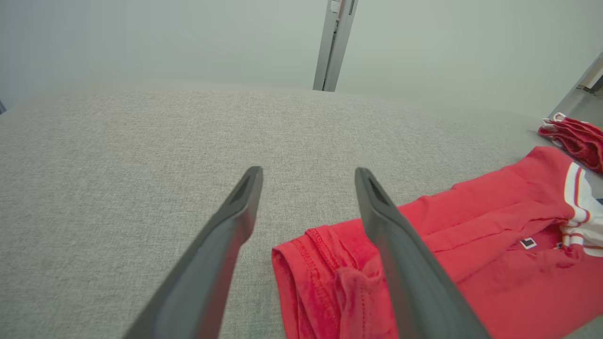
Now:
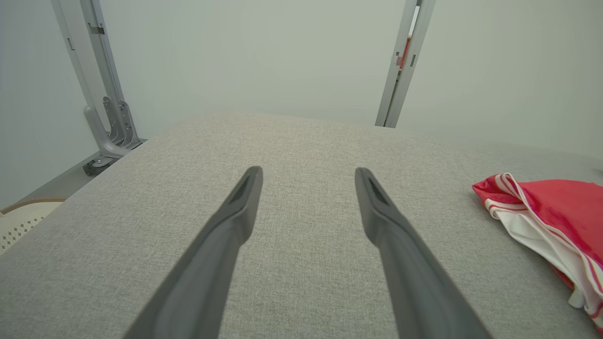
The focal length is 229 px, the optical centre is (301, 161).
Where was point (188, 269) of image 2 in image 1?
on the gripper
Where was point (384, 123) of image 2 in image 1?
[324, 82]
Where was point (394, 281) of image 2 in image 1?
on the gripper
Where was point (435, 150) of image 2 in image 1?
[373, 121]
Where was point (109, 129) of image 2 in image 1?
out of view
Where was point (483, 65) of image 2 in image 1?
[425, 14]
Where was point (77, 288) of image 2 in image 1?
out of view
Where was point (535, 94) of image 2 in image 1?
[473, 48]
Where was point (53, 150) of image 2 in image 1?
out of view
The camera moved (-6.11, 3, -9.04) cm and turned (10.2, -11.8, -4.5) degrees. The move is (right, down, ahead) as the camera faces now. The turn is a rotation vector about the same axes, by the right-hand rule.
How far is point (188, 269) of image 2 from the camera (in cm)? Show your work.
Match in image 1: it moves with the camera, so can't triangulate
Estimated depth ≈ 5.9 cm
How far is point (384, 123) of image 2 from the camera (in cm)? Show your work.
Match in image 1: (324, 82)
Lens distortion: small
Without the rotation = (324, 82) rotated by (-10.2, 11.8, 4.5) degrees = (376, 127)
Disparity in x = 376 − 384 = -8 px, too small to triangulate
Estimated depth ≈ 84.3 cm
